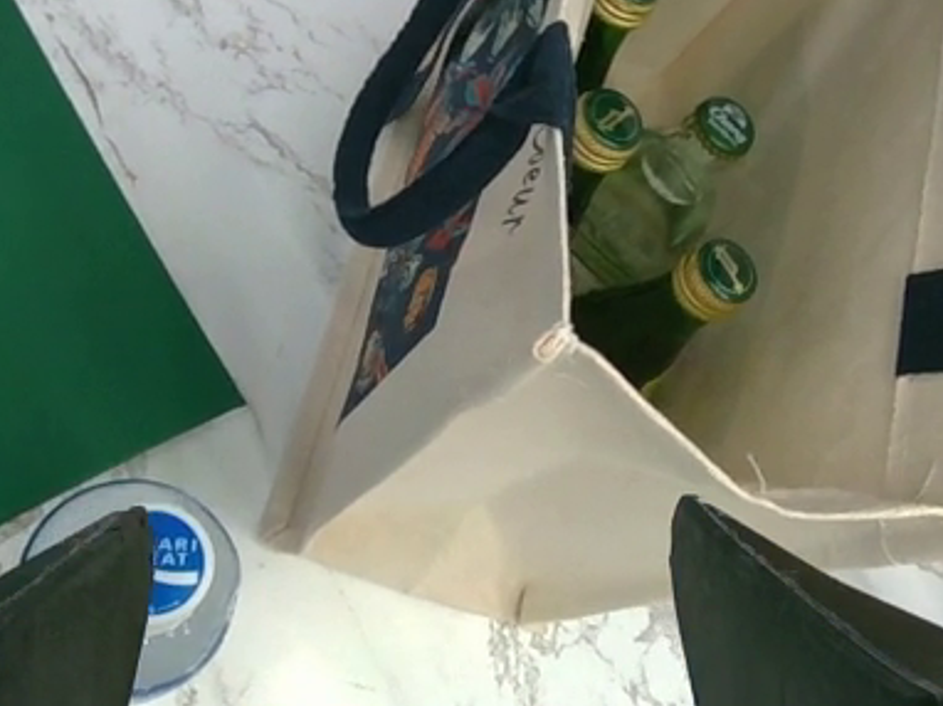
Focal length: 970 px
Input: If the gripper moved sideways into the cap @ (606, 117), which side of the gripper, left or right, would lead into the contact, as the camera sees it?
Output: right
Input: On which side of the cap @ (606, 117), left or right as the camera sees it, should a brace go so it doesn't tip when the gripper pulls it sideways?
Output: left
